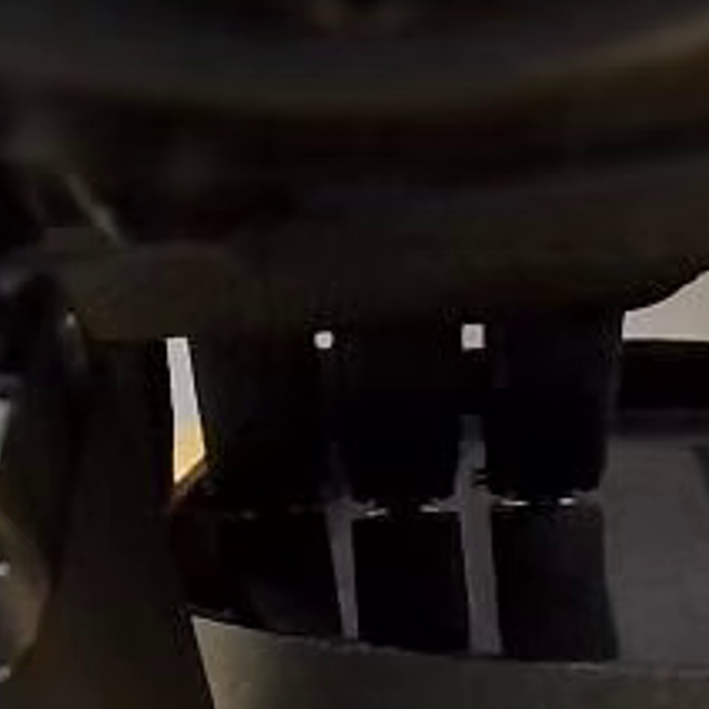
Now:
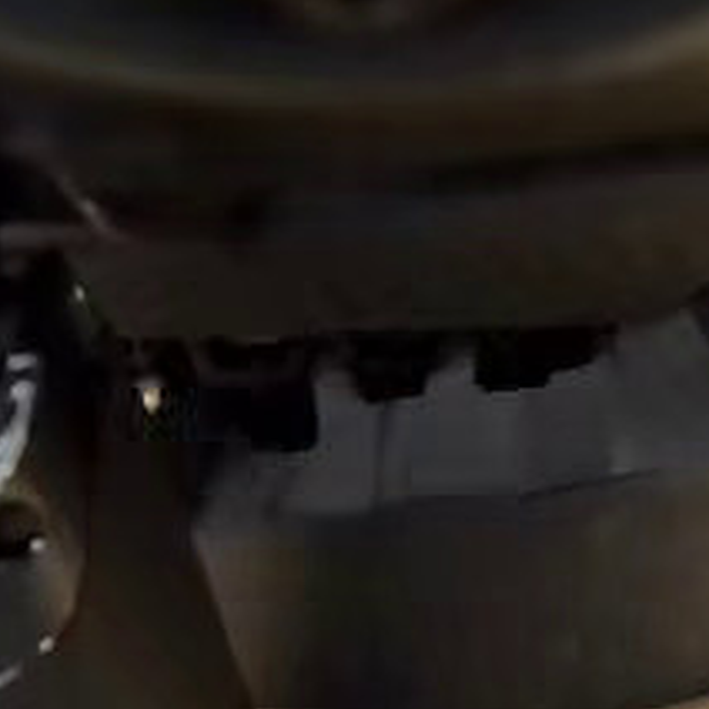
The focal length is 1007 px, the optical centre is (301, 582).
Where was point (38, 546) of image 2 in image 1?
on the gripper
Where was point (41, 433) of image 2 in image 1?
on the gripper
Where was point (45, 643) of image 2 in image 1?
on the gripper
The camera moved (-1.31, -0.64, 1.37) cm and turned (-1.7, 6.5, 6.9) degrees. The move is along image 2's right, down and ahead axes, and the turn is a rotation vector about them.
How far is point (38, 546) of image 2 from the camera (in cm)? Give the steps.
Same point in image 1: it moves with the camera, so can't triangulate
Depth ~ 5.7 cm
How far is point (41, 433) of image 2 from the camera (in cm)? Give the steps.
Same point in image 1: it moves with the camera, so can't triangulate
Depth ~ 5.8 cm
